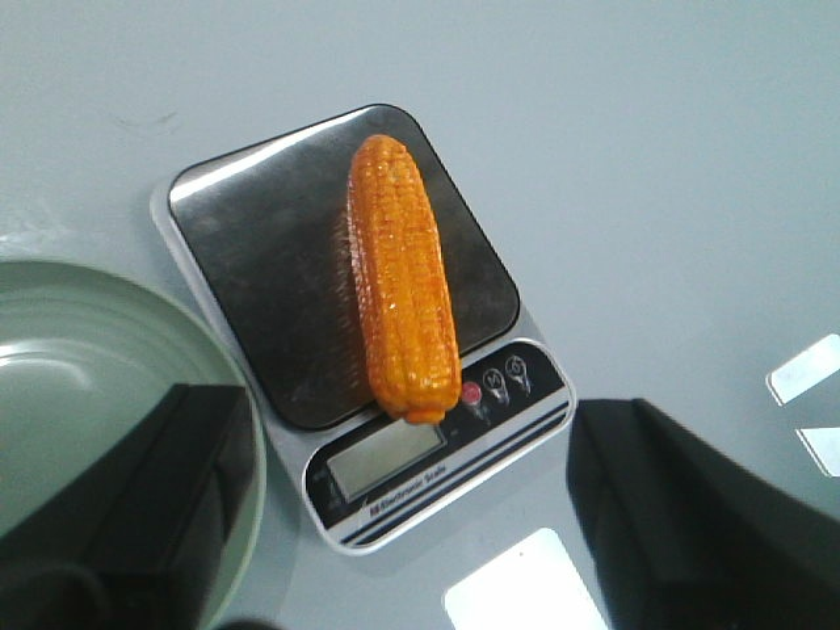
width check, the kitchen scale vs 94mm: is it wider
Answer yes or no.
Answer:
Yes
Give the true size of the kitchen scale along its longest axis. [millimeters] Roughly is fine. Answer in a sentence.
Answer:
My estimate is 194mm.
